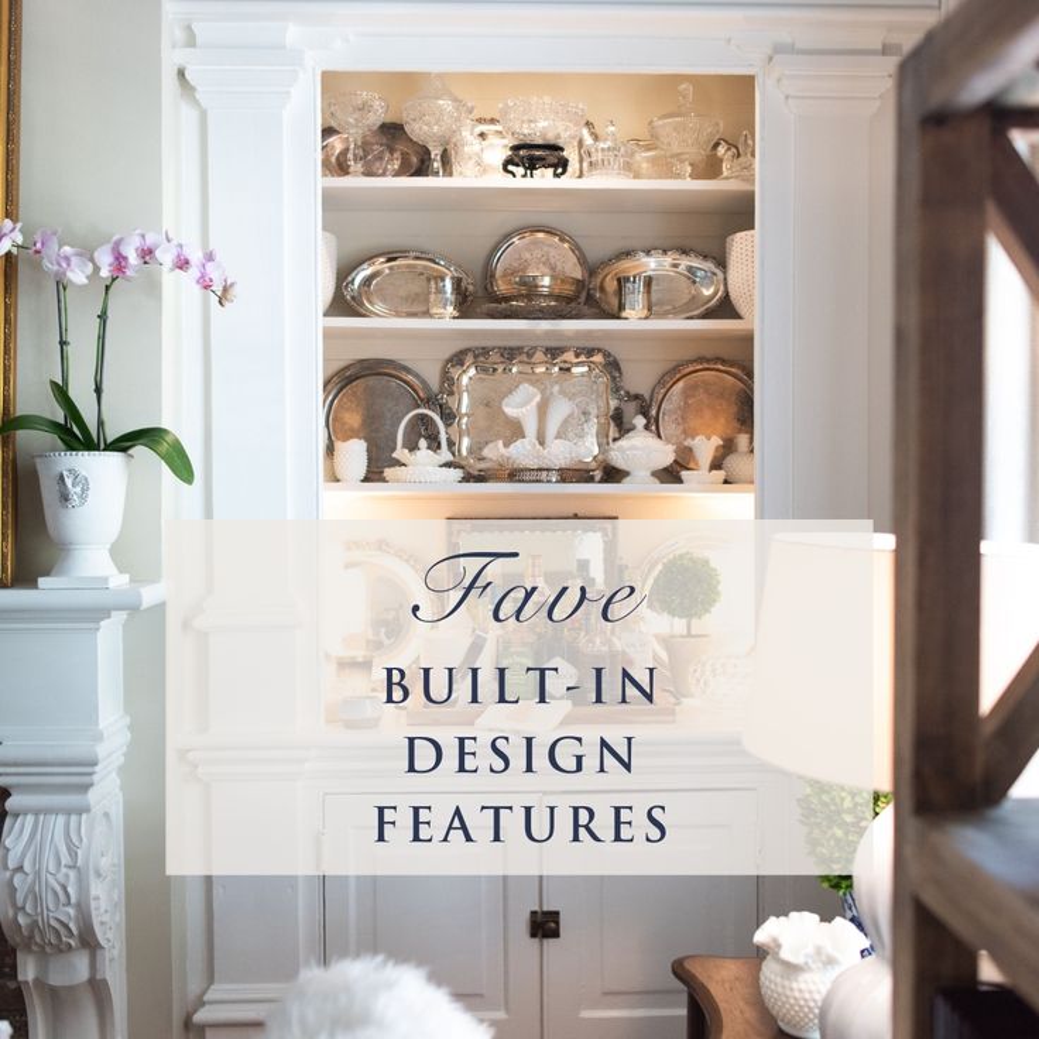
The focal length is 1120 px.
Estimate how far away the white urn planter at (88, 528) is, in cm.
206.4
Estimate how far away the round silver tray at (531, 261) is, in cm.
276.2
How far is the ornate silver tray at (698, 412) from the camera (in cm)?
277.0
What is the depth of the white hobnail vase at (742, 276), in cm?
259.4
